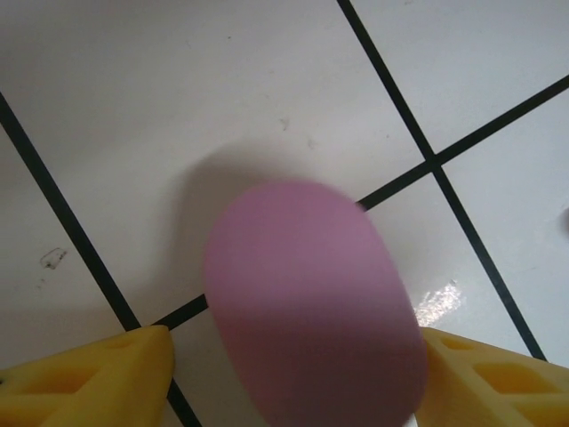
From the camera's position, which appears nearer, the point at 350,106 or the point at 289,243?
the point at 289,243

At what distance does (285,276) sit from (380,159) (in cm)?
5.3

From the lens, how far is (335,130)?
0.105 meters

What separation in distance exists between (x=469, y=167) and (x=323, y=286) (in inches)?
2.78

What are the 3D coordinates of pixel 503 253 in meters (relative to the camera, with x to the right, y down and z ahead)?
(0.071, 0.012, 0.112)

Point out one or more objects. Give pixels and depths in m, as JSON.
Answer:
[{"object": "lilac charging case", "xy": [310, 311], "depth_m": 0.072}]

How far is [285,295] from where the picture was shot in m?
0.072

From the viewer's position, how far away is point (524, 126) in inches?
4.53

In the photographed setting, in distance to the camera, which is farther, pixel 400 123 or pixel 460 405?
pixel 400 123

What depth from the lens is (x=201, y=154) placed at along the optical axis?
9.8 centimetres

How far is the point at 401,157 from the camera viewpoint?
0.108 metres

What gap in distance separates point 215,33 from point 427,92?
6.7cm

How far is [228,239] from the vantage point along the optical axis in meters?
0.076

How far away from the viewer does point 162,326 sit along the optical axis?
0.089 metres

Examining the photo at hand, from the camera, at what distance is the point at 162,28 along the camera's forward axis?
98 mm

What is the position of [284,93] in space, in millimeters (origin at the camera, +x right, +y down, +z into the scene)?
(0, -35, 102)

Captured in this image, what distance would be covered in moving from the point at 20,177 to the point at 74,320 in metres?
0.040
